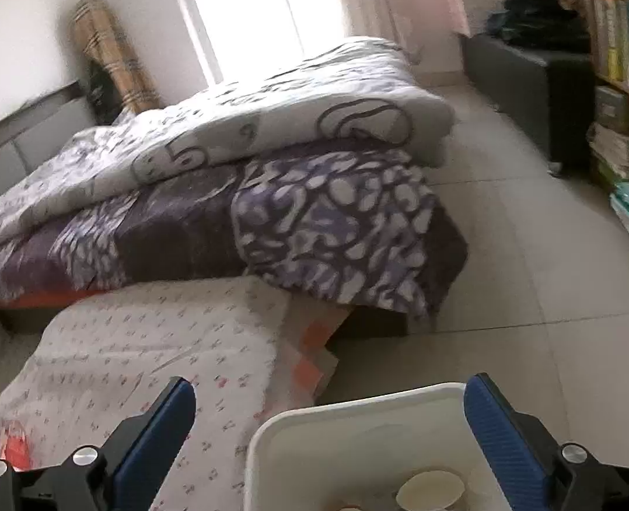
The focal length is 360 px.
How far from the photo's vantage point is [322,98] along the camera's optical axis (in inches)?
21.47

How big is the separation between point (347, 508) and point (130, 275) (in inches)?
21.32

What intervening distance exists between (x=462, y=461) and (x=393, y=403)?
158 mm

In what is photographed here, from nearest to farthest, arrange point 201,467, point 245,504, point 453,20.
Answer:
point 245,504
point 201,467
point 453,20

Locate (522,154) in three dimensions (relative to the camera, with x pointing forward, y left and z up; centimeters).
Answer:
(110.9, -74.0, 37.8)

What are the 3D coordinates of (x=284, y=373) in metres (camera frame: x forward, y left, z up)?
(0.410, 0.036, -0.139)

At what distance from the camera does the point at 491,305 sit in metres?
0.663

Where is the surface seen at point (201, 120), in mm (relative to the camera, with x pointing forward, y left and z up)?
(717, 246, 295)

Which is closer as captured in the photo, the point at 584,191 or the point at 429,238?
the point at 429,238

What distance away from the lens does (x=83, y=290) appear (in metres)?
0.699

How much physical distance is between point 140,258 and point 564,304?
820mm

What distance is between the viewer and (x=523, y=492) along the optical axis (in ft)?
0.203

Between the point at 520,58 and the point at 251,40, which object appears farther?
the point at 251,40

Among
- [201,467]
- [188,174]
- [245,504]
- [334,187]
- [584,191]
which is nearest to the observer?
[245,504]

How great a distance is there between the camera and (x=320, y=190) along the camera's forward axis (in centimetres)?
47.3

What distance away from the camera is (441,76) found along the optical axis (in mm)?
2039

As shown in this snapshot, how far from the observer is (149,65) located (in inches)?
92.95

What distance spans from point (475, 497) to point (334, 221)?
39.5 cm

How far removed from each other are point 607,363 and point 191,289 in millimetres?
724

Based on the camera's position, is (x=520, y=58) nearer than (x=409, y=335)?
No

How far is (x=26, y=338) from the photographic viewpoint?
1116 millimetres

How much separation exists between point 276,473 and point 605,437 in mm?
504

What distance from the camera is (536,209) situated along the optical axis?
2.799 feet
